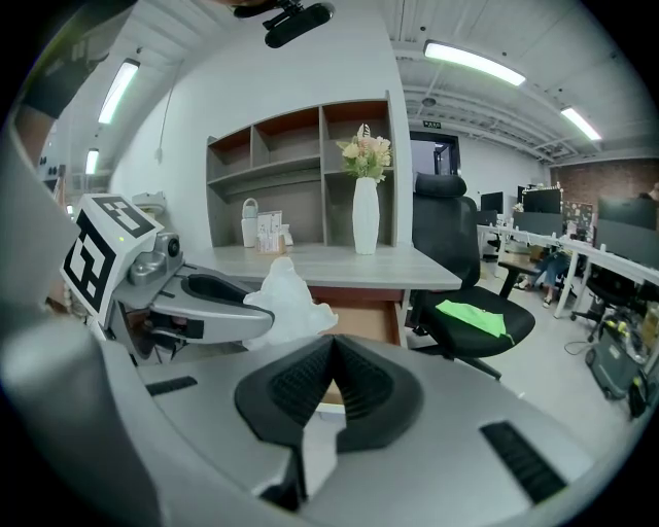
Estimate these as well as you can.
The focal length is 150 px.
As far as I can tell, the drawer at (363, 321) is 13.5 inches from the camera.
The wad at (286, 300) and pixel (471, 194) differ in depth, and the closer of them is the wad at (286, 300).
The real-world distance between the drawer at (363, 321) and the wad at (286, 300) is approximately 9.9 inches.
